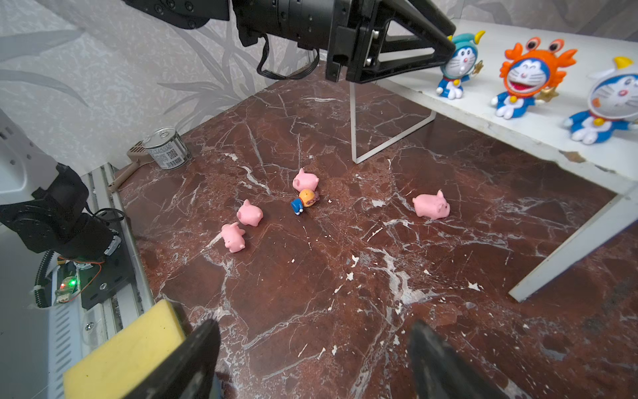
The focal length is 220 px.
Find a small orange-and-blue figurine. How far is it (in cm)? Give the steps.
Pixel: (309, 197)
Opposite edges: (292, 208), (316, 190)
Apparent size = sqrt((316 - 292)**2 + (208 - 190)**2) = 30 px
True size ~ 4.7 cm
Distance from the camera = focal length * true size / apparent size = 220 * 4.7 / 30 = 34.5 cm
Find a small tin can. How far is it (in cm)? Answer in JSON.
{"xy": [164, 146], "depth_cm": 48.9}
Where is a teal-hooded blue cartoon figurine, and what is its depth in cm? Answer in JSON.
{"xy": [457, 69], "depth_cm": 20.7}
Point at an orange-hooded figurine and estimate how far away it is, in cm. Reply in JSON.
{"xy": [530, 73], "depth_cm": 16.2}
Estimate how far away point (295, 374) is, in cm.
24.1
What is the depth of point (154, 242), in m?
0.40
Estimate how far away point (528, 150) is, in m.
0.17
